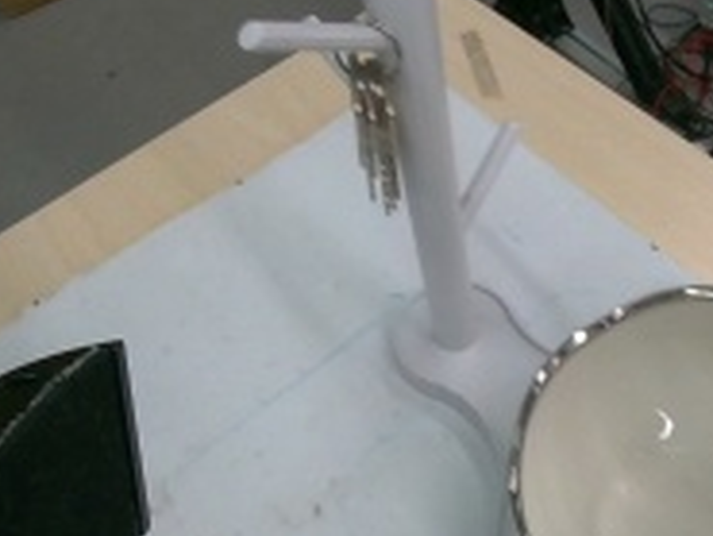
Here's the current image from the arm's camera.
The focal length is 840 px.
Any white post in view? Yes or no?
=> Yes.
is the white egg-shaped bowl behind the spot at 468,171 depth-wise
Yes or no?
=> No.
